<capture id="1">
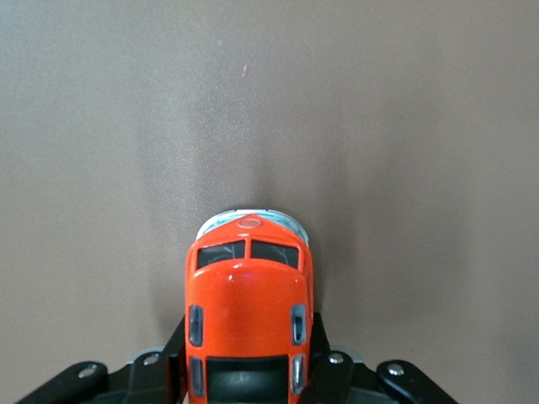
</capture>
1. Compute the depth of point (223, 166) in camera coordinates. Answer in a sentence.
Measured from the camera, point (223, 166) is 155 millimetres away.
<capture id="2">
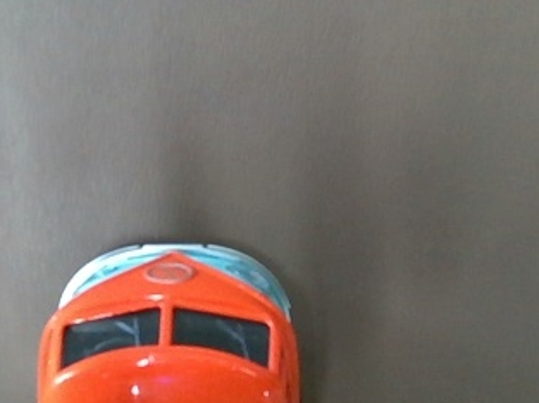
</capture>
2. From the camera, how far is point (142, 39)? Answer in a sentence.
The camera is separated from point (142, 39) by 150 millimetres.
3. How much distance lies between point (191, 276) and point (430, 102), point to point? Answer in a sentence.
The segment joining point (191, 276) and point (430, 102) has a length of 73 millimetres.
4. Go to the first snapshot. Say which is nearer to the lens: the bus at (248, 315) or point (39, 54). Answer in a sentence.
Of point (39, 54) and the bus at (248, 315), the one nearer the lens is the bus at (248, 315).
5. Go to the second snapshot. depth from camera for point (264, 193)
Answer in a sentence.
Point (264, 193) appears at a camera distance of 155 millimetres.
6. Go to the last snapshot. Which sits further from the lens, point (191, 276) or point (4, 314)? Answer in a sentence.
Of point (4, 314) and point (191, 276), the one sitting further away is point (4, 314).
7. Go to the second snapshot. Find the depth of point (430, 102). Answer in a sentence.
The depth of point (430, 102) is 157 millimetres.
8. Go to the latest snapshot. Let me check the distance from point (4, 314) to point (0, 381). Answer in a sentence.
The segment joining point (4, 314) and point (0, 381) has a length of 16 millimetres.
